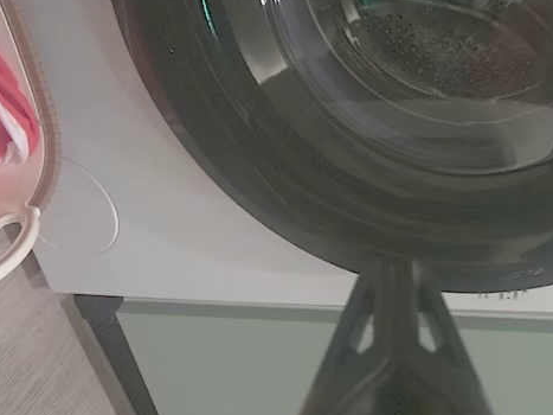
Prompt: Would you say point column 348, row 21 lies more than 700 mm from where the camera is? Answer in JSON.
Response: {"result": false}

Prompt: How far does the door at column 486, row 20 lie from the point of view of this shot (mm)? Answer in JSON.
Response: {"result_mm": 437}

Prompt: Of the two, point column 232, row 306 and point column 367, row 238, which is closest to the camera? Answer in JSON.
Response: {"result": "point column 367, row 238"}

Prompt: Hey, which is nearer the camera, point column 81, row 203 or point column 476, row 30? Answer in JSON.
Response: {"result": "point column 476, row 30"}

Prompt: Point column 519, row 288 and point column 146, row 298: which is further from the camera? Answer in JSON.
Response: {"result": "point column 146, row 298"}

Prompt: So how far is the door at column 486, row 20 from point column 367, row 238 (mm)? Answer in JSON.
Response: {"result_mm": 198}

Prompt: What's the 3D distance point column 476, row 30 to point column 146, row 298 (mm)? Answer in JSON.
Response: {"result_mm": 437}

